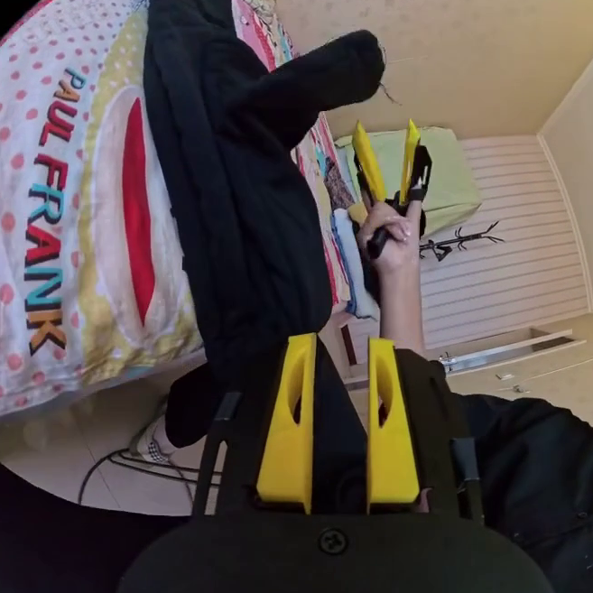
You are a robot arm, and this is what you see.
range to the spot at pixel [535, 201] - 1.6 meters.
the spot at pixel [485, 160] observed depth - 1.8 meters.
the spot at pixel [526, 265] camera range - 1.7 meters.
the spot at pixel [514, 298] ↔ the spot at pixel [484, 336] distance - 0.5 meters.
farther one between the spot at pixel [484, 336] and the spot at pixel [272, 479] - The spot at pixel [484, 336].
